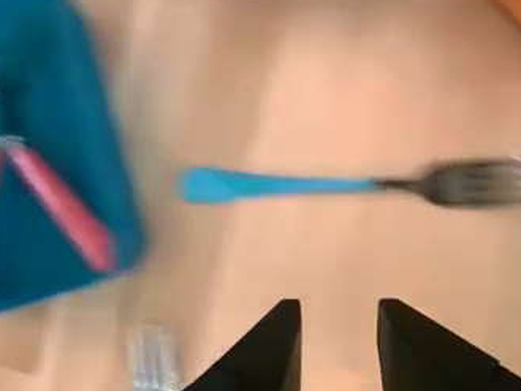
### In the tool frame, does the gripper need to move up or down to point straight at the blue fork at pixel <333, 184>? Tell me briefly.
Shift down.

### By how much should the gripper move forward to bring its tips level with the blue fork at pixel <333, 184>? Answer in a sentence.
Along the tool axis, the blue fork at pixel <333, 184> sits beyond the tool tip by 0.191 m.

